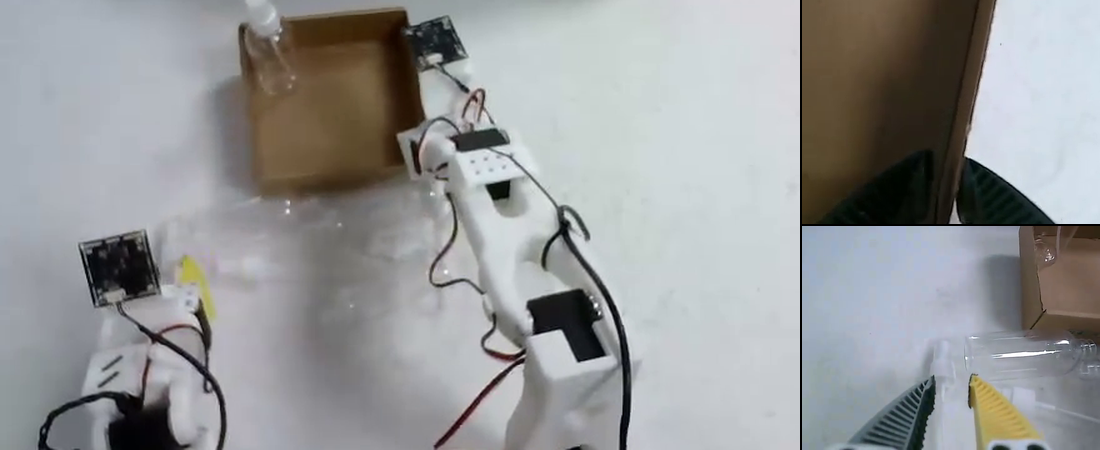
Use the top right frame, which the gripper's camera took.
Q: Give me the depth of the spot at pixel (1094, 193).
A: 165 mm.
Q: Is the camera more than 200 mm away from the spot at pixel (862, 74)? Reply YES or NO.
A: NO.
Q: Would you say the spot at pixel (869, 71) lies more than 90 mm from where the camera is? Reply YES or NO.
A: YES.
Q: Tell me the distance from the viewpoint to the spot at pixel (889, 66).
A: 166 mm.
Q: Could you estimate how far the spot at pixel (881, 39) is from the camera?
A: 166 mm.
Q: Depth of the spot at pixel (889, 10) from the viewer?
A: 167 mm.
